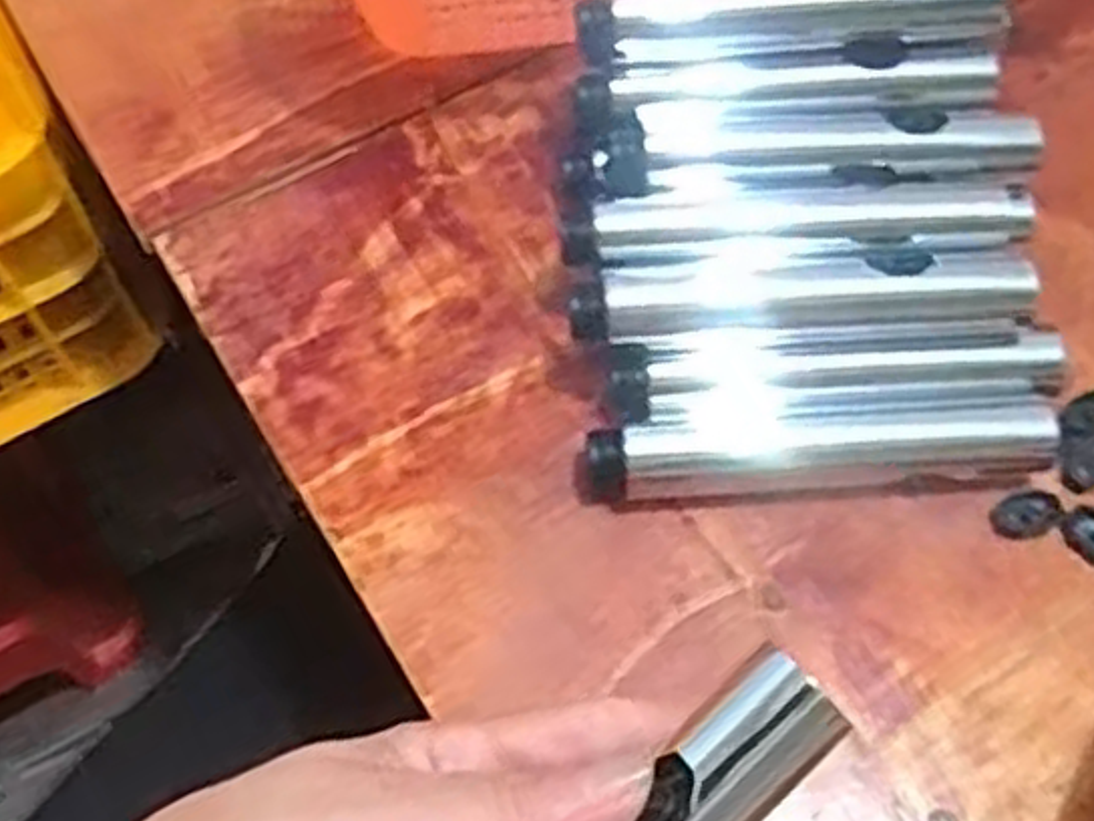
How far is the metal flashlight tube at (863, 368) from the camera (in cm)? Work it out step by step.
Opposite edges: (603, 386), (1065, 360)
Actual size ≈ 15.4 cm
Size in pixels = sqrt((1065 - 603)^2 + (386 - 360)^2) = 463 px
Focal length ≈ 1240 px
Distance from the camera = focal length * actual size / size in pixels = 1240 * 15.4 / 463 = 41.2 cm
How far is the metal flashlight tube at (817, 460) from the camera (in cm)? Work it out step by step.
Opposite edges: (575, 470), (1060, 435)
Actual size ≈ 15.6 cm
Size in pixels = sqrt((1060 - 575)^2 + (470 - 435)^2) = 486 px
Distance from the camera = focal length * actual size / size in pixels = 1240 * 15.6 / 486 = 39.8 cm
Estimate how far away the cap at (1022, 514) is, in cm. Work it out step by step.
Opposite edges: (989, 515), (1065, 515)
Actual size ≈ 2.5 cm
Size in pixels = 1065 - 989 = 76 px
Distance from the camera = focal length * actual size / size in pixels = 1240 * 2.5 / 76 = 40.8 cm
